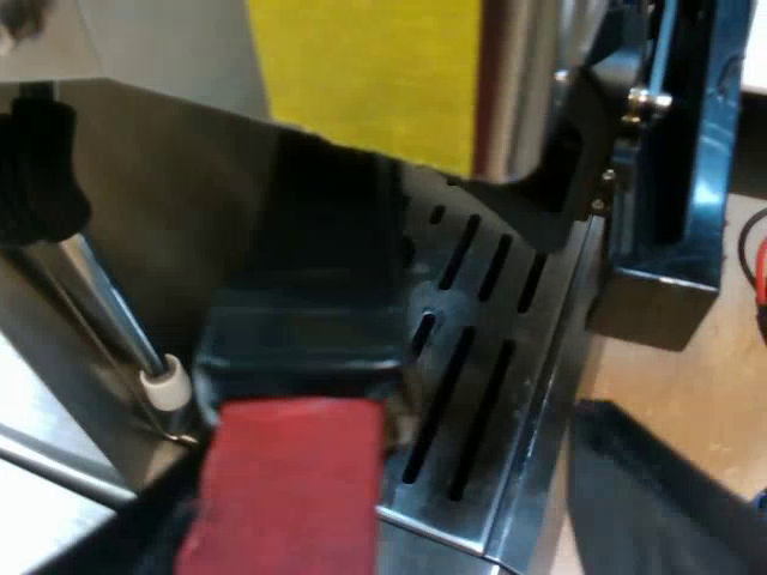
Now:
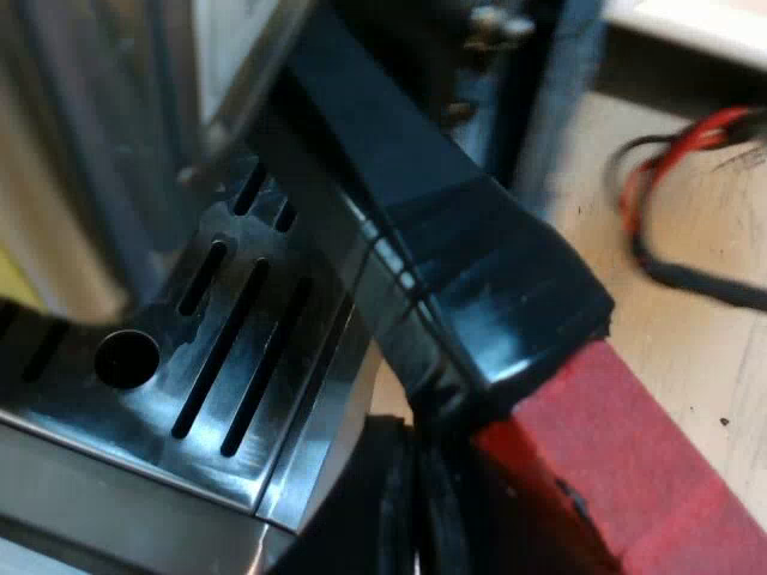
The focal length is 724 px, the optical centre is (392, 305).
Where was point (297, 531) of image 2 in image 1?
[526, 573]
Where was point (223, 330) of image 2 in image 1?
[439, 387]
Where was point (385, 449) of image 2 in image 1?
on the gripper
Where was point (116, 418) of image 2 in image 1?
hidden
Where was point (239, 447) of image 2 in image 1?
[463, 491]
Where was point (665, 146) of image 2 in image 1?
out of view
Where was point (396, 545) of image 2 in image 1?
on the gripper
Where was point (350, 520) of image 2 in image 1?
on the gripper
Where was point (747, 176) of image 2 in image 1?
out of view
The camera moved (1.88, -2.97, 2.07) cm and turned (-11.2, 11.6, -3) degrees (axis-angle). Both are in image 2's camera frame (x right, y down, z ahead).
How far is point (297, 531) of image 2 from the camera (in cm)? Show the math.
In image 1: (526, 573)
Lens distortion: small
Without the rotation = (526, 573) rotated by (11.2, -11.6, 3) degrees = (365, 421)
Shift in y = 421 - 531 = -110 px
Pixels from centre = 421 - 305 = 116 px
Depth = (focal length * move down - pixels from centre * move ahead) / shift = (724 * (-2.97) - 116 * 2.07) / (-110) = (-2150.28 - 240.12) / (-110) = -2390.4 / (-110) = 21.7 cm
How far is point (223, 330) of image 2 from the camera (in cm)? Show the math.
In image 1: (439, 387)
Lens distortion: small
Without the rotation = (439, 387) rotated by (11.2, -11.6, 3) degrees = (291, 243)
Shift in y = 243 - 330 = -87 px
Pixels from centre = 243 - 305 = -62 px
Depth = (focal length * move down - pixels from centre * move ahead) / shift = (724 * (-2.97) - (-62) * 2.07) / (-87) = (-2150.28 - (-128.34)) / (-87) = -2021.94 / (-87) = 23.2 cm
